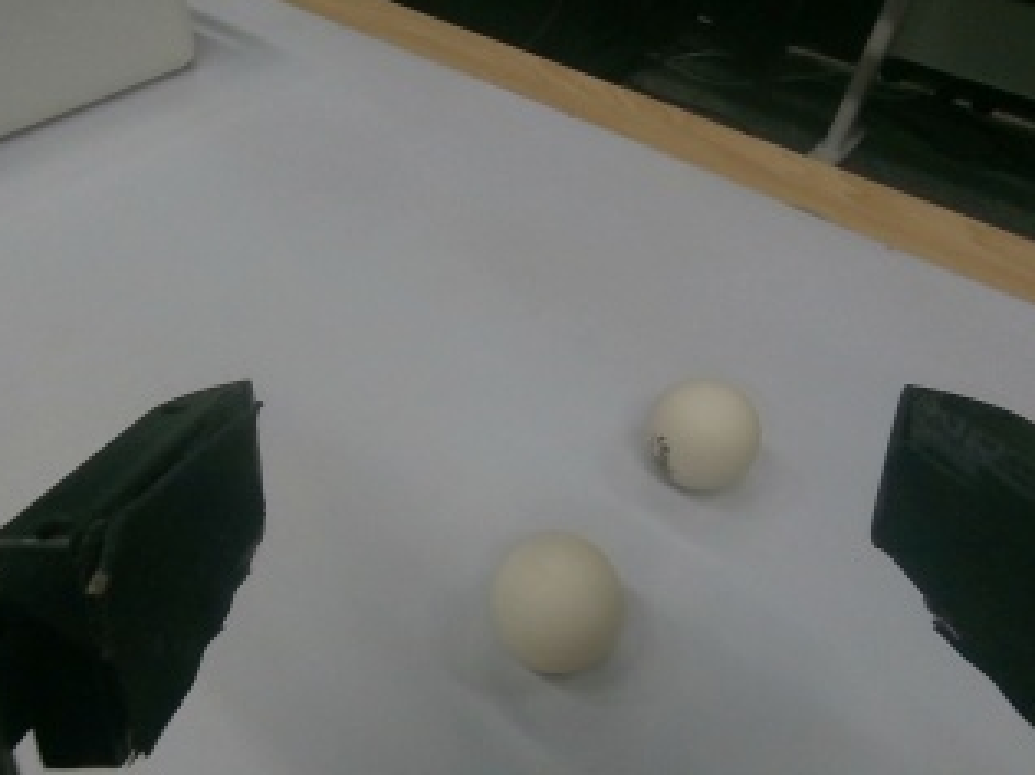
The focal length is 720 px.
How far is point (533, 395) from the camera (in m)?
0.301
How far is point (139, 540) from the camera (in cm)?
6.5
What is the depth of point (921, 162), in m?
1.666
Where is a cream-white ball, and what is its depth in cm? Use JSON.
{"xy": [556, 586], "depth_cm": 20.0}
